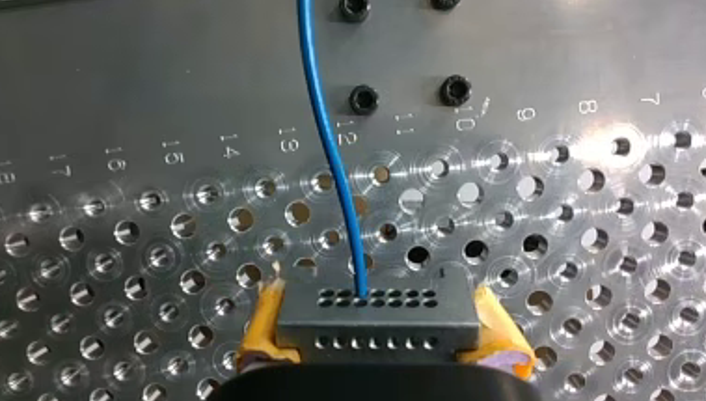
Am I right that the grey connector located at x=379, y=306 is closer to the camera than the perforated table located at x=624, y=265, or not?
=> yes
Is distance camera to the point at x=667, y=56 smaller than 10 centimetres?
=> no
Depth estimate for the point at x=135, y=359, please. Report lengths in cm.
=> 20.4 centimetres
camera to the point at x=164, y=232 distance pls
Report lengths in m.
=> 0.199 metres
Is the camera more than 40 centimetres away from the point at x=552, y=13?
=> no
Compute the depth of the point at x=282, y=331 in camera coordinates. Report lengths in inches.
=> 4.4 inches
